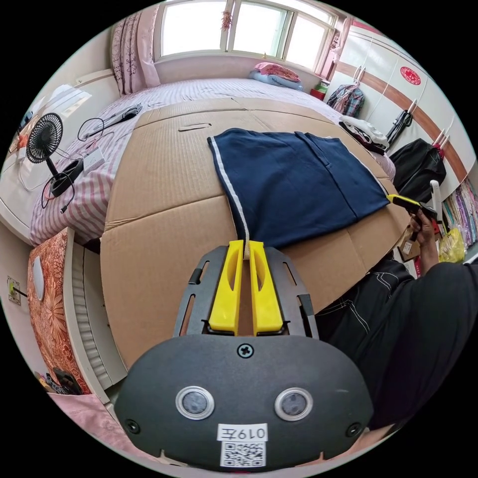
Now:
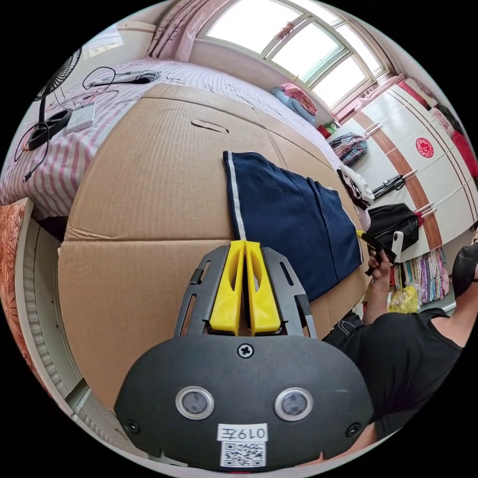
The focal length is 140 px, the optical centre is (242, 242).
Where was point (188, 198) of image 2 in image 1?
[186, 177]
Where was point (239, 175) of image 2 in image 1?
[221, 148]
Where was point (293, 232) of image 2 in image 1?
[284, 176]
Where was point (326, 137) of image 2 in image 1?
[322, 98]
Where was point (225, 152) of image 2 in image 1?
[208, 138]
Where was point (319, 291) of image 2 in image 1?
[333, 225]
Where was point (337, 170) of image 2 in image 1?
[339, 123]
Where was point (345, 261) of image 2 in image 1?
[362, 198]
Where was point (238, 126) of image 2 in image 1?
[220, 117]
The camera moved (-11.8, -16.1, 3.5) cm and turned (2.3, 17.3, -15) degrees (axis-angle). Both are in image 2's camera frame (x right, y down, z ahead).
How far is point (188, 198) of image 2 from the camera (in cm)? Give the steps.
Match in image 1: (186, 177)
Lens distortion: too large to triangulate
Depth: about 36.4 cm
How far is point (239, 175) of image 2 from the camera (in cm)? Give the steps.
Match in image 1: (221, 148)
Lens distortion: too large to triangulate
Depth: about 44.1 cm
